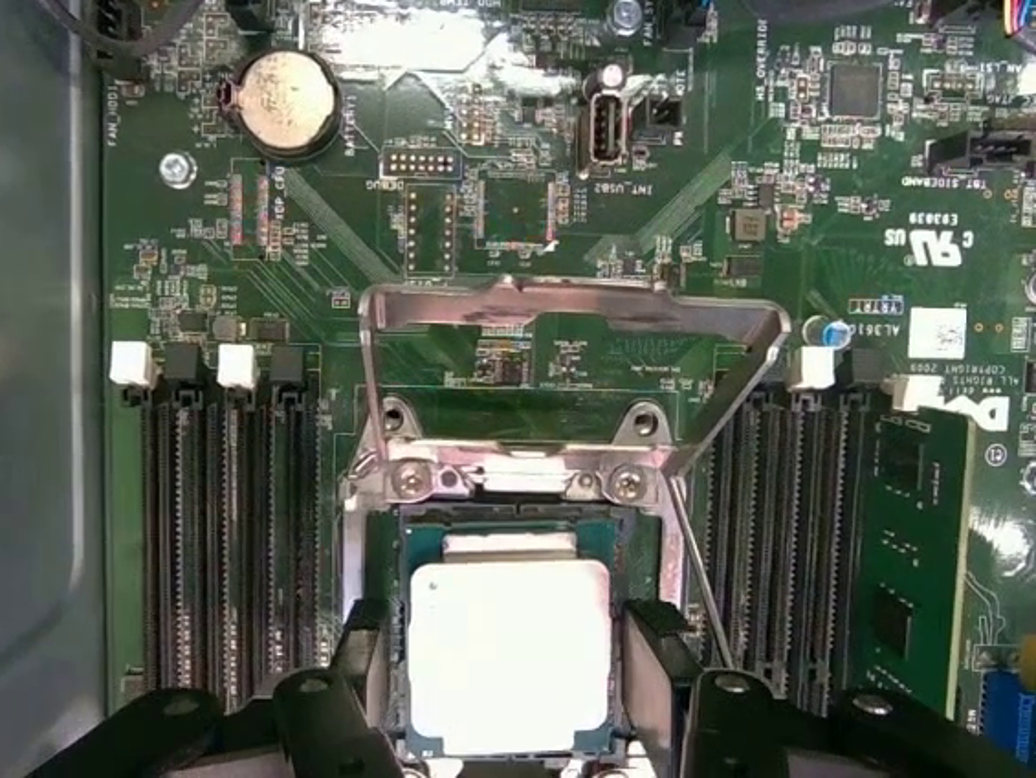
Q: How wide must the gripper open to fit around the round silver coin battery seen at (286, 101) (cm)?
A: About 2.2 cm
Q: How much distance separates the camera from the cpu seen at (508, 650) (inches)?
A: About 6.0 in
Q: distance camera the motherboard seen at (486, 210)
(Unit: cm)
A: About 15.8 cm
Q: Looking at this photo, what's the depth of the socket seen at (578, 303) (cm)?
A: About 16.0 cm
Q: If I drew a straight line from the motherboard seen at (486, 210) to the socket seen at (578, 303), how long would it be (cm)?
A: About 2.9 cm
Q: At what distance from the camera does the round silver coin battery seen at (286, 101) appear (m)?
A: About 0.149 m
